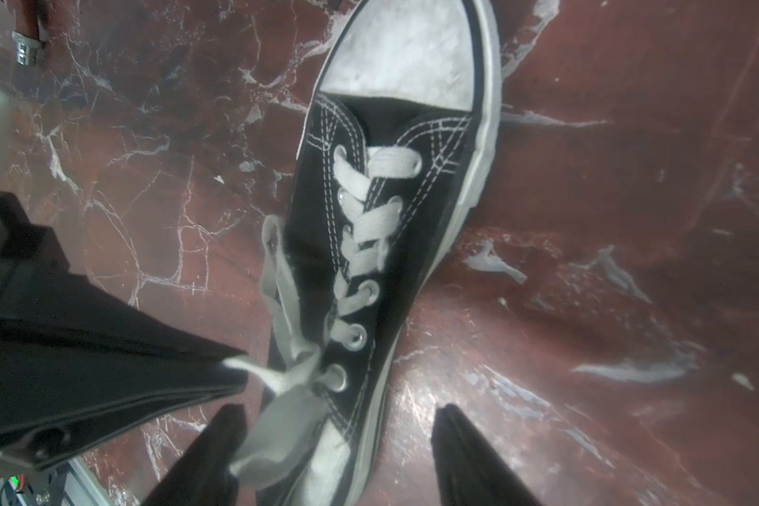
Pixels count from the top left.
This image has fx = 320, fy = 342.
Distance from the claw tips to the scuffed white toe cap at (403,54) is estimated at 5 inches.
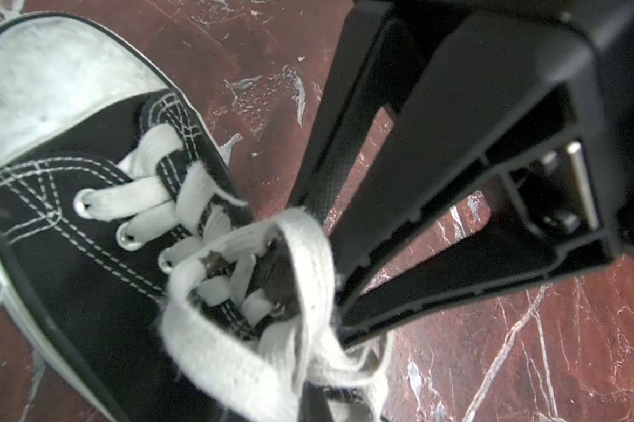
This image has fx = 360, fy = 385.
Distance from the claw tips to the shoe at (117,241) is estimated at 3 inches.
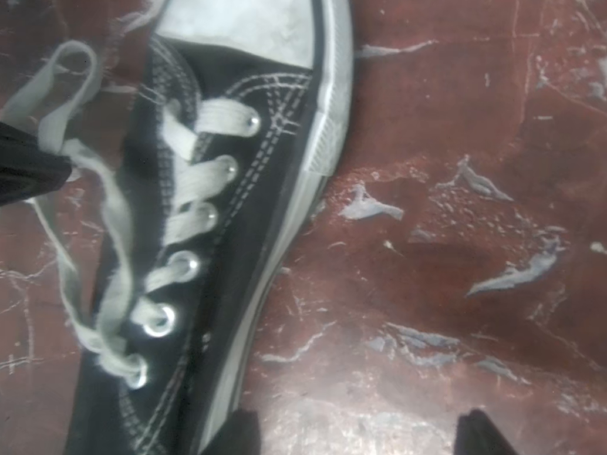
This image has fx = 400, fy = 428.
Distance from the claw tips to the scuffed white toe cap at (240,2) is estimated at 5 inches.
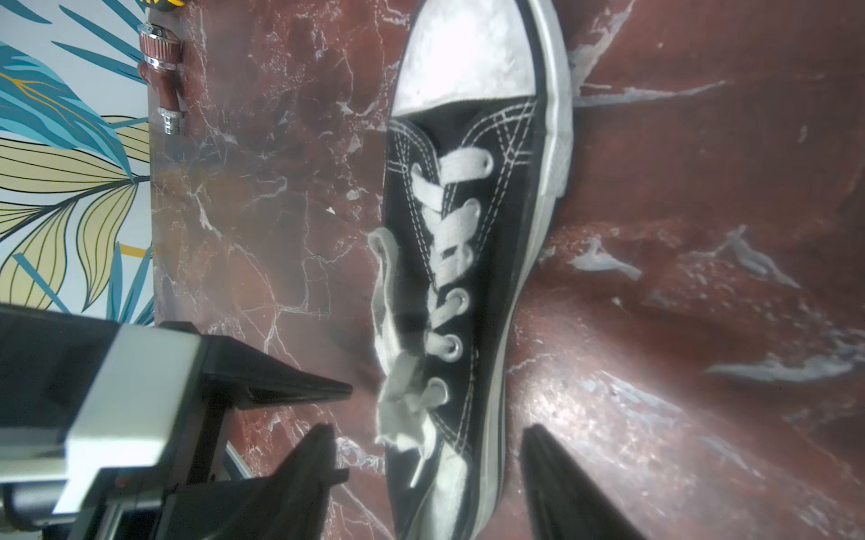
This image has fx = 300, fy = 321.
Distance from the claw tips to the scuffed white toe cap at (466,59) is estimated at 5 inches.
